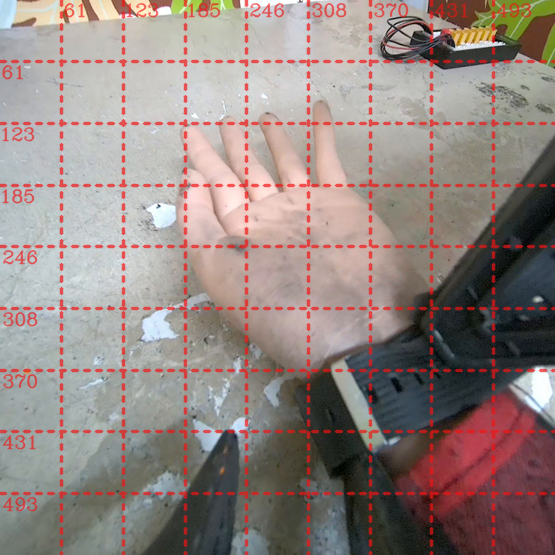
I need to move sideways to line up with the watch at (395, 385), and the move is 2.8 cm right.
